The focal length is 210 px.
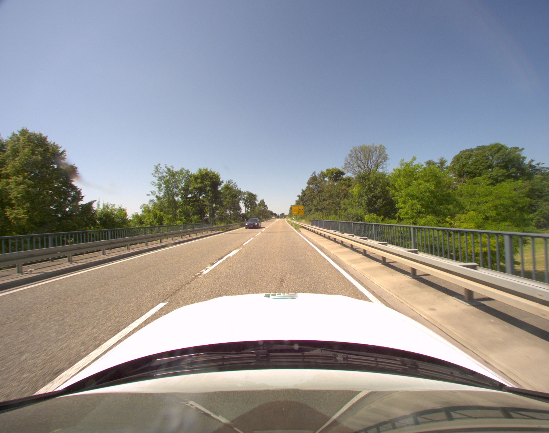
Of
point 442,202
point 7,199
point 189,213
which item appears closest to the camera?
point 7,199

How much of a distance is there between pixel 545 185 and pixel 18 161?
113m

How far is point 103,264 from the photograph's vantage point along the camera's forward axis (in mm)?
6899

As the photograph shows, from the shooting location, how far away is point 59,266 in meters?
6.27

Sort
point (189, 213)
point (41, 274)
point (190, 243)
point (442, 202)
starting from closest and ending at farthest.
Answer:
point (41, 274) → point (190, 243) → point (442, 202) → point (189, 213)

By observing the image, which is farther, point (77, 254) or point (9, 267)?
point (77, 254)

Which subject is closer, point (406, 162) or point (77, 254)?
point (77, 254)

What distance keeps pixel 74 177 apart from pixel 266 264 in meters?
22.1

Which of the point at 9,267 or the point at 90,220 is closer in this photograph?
the point at 9,267

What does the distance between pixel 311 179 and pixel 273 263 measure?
42.8 m

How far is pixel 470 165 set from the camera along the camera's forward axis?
5514 cm

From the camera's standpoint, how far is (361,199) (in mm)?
24706

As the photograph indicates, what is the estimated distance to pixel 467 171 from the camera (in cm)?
5889

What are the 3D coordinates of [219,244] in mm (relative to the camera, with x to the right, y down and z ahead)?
(-3319, 1623, 11696)

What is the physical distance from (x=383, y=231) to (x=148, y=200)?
28967mm

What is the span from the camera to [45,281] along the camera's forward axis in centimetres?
511

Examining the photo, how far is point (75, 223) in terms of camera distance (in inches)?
634

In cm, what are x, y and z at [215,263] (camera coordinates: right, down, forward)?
(-215, 162, 705)

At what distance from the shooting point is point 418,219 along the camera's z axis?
18480 millimetres

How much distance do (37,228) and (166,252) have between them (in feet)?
44.4

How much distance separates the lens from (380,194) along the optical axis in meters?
26.3

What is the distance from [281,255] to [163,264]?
3.99 m

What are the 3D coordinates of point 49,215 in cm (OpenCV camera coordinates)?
(-1670, 4, 1500)
